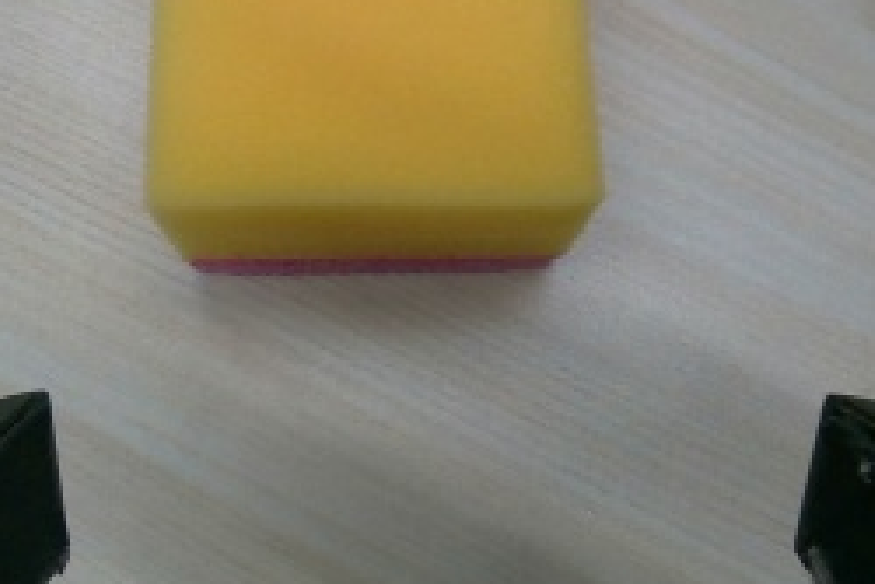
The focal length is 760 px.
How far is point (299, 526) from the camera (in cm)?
13.5
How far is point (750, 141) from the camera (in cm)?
14.7
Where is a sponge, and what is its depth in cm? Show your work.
Position in the image: (372, 99)
Endpoints: (148, 110), (593, 110)
Size in the image = 593 − 148 = 445 px
Real size ≈ 6.6 cm
Depth = focal length × real size / size in the image = 760 × 6.6 / 445 = 11.3 cm
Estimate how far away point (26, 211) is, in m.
0.15
